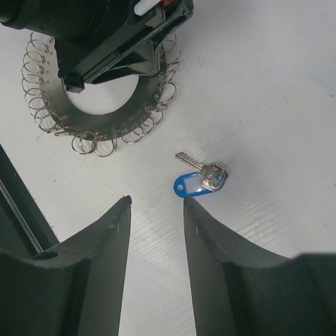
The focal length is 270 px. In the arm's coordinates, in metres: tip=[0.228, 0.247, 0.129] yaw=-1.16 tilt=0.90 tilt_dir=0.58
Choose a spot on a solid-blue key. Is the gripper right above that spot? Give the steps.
Solid-blue key: pixel (200, 178)
Going straight down, the gripper lands at: (183, 189)
Offset right in the picture ≈ 0.016 m
Offset up in the picture ≈ 0.010 m
Picture right, in the arm's axes = (cos(yaw), sin(yaw)) = (cos(-1.16), sin(-1.16)) = (0.399, -0.917)
Picture up, in the arm's axes = (-sin(yaw), cos(yaw)) = (0.917, 0.399)
Move = offset right × picture right + offset up × picture up = 0.016 × (0.399, -0.917) + 0.010 × (0.917, 0.399) = (0.016, -0.011) m
Goal = tip + move = (0.228, 0.247) + (0.016, -0.011) = (0.244, 0.236) m
Distance to move = √(0.016² + (-0.011)²) = 0.019 m
Lined up (within 0.02 m)? 0.019 < 0.02, so yes
